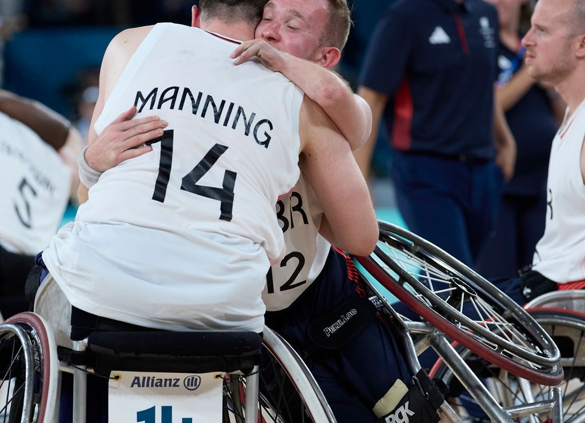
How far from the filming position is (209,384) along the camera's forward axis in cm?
605

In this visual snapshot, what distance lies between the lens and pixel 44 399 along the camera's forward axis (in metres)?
5.70

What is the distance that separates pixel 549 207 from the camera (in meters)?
8.57

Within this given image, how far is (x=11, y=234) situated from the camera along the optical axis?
1038 centimetres

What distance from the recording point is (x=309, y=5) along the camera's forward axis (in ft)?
21.9

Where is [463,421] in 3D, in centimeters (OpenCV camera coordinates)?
(42, 51, 672)

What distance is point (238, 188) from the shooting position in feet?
20.1

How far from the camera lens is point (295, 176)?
630 centimetres

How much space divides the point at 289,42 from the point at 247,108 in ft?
1.86

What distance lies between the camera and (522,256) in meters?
12.0

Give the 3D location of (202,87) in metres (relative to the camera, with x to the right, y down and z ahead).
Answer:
(-0.20, -0.28, 6.15)

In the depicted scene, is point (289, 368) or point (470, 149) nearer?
point (289, 368)

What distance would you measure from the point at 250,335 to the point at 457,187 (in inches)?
203

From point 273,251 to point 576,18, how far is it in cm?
242

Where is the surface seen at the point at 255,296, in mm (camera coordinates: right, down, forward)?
(-83, 189, 6149)

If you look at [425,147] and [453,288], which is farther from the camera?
[425,147]

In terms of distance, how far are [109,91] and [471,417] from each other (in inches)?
93.9

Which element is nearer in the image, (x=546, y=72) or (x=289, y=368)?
(x=289, y=368)

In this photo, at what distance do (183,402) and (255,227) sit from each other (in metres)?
0.43

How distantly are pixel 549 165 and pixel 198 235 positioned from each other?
9.52 feet

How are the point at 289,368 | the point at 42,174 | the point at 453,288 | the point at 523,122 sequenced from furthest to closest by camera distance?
the point at 523,122 → the point at 42,174 → the point at 453,288 → the point at 289,368

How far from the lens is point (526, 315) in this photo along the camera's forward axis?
707cm

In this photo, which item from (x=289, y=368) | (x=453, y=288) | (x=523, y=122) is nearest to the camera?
(x=289, y=368)
